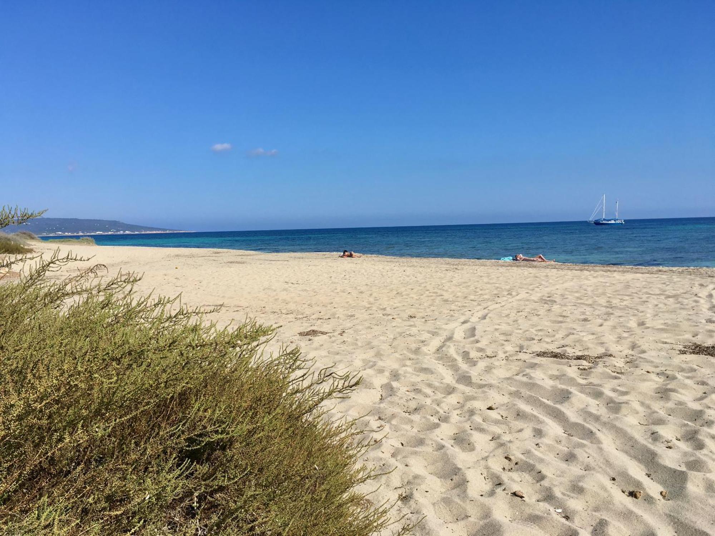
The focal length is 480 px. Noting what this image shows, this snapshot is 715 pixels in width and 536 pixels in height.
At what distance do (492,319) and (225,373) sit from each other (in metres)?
6.06

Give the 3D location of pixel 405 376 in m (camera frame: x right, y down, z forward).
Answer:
(0.50, 1.12, 4.95)

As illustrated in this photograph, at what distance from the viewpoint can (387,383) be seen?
4.75 metres

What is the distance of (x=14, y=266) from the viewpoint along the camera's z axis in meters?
16.3

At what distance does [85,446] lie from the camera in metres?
1.59

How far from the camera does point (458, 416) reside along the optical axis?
400 centimetres

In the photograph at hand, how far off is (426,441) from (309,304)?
5967 millimetres

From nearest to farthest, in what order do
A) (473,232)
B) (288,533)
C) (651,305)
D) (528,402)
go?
1. (288,533)
2. (528,402)
3. (651,305)
4. (473,232)

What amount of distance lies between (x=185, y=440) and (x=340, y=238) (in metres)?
61.8

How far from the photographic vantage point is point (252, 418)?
204 cm

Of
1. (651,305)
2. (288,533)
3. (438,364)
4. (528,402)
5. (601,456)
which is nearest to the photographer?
(288,533)

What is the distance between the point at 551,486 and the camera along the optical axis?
2.97 meters

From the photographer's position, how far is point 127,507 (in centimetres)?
151

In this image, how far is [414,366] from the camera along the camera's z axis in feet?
17.3

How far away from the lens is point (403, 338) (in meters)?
6.48

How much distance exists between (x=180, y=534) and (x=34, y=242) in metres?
35.1

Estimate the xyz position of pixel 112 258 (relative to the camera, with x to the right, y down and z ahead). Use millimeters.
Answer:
(-12132, -468, 23766)

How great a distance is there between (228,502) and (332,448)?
0.65m

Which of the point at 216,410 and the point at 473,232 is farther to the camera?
the point at 473,232

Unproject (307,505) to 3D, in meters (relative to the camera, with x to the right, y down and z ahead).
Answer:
(-0.19, 0.92, 1.87)

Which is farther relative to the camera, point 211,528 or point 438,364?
point 438,364

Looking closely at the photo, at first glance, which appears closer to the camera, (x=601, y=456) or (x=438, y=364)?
(x=601, y=456)

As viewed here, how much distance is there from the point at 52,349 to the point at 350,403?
2916mm
